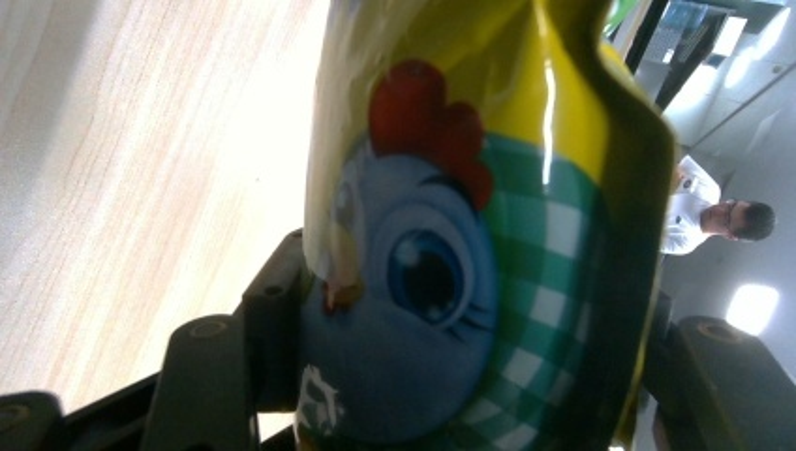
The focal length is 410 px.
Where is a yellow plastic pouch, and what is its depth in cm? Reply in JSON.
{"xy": [492, 155], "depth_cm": 5.8}
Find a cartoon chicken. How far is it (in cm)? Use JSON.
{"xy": [398, 311], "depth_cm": 6.5}
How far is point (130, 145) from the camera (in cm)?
16.6
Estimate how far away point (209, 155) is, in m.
0.203
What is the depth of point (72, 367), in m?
0.186
